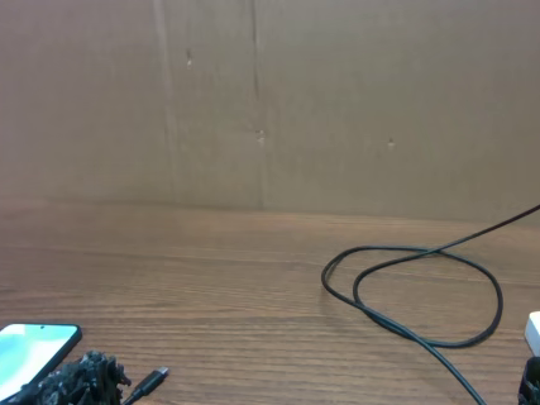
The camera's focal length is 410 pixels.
Along the gripper's forward direction, how far do the fingertips have left to the phone near (24,352)?
Answer: roughly 0.202 m
Would the gripper have to move left or right to meet the phone near (24,352)?
Answer: left
